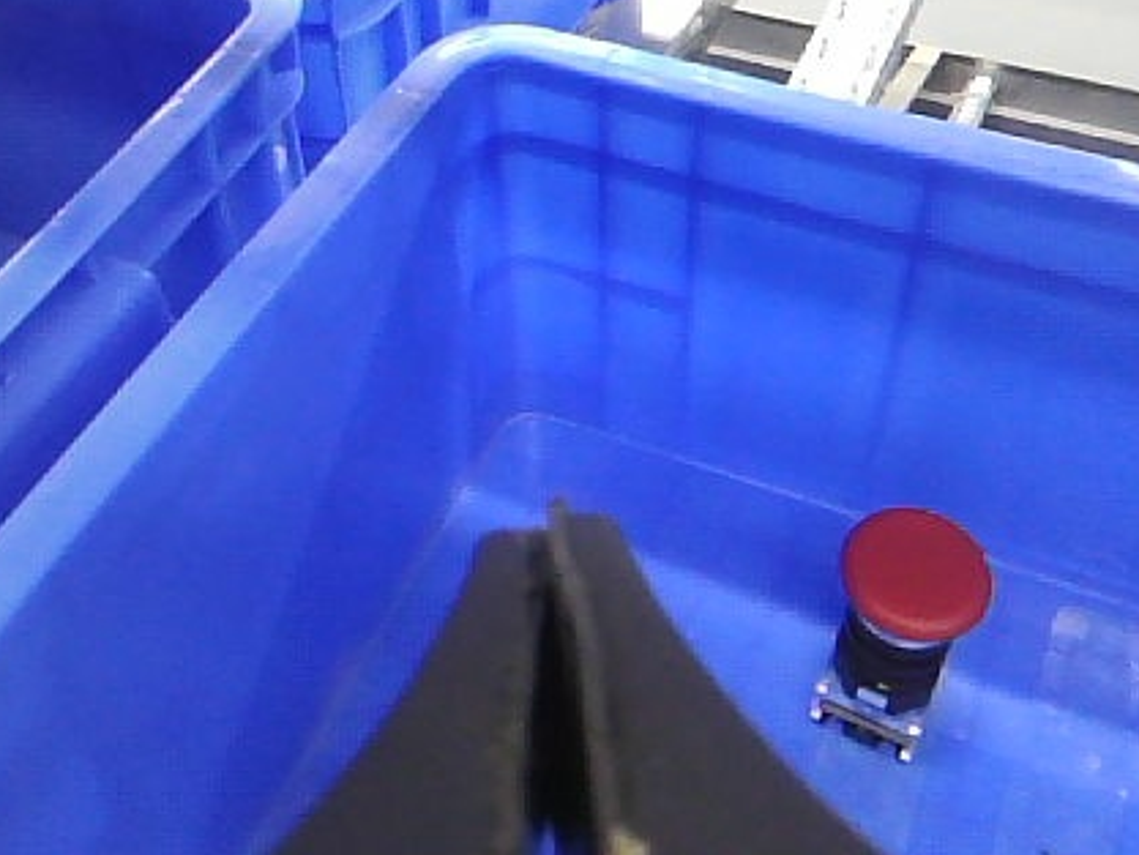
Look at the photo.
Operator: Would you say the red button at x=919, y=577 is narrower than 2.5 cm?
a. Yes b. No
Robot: b. No
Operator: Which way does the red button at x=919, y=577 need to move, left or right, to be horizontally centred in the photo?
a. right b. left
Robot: b. left
